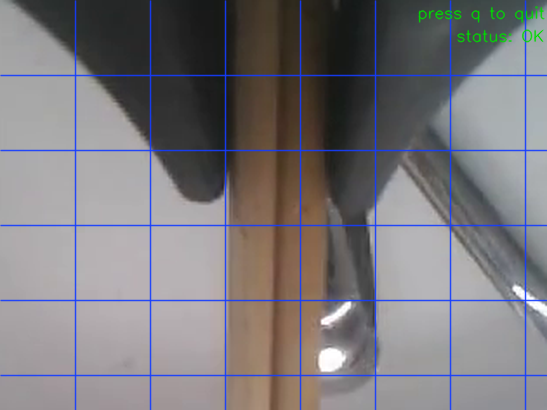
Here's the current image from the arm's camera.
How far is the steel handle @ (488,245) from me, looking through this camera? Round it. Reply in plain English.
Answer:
20 centimeters from the camera.
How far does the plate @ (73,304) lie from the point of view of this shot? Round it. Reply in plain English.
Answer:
23 centimeters, roughly.
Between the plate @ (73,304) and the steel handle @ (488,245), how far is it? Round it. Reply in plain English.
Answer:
About 11 centimeters apart.
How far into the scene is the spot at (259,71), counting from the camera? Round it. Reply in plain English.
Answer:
That's 11 centimeters.
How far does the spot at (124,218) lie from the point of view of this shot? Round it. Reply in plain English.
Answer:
The camera is 22 centimeters from the spot at (124,218).
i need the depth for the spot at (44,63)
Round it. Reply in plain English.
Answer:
Close to 21 centimeters.
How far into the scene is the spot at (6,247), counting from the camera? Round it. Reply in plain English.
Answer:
It's roughly 23 centimeters from the lens.
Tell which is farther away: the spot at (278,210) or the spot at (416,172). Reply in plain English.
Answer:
The spot at (416,172), I'd say.
